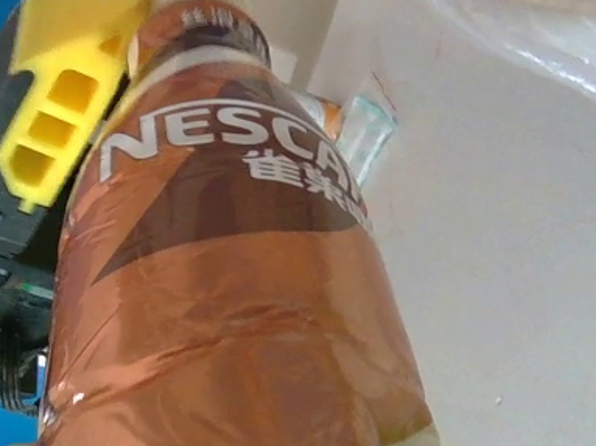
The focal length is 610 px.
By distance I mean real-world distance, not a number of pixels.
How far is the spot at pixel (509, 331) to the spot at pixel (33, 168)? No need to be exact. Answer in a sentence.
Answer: The distance from the spot at pixel (509, 331) to the spot at pixel (33, 168) is 0.36 meters.
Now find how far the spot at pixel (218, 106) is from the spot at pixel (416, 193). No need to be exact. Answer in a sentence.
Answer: The distance of the spot at pixel (416, 193) from the spot at pixel (218, 106) is about 0.45 meters.
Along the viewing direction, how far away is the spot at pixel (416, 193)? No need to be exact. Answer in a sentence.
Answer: The image puts the spot at pixel (416, 193) at a depth of 0.54 meters.
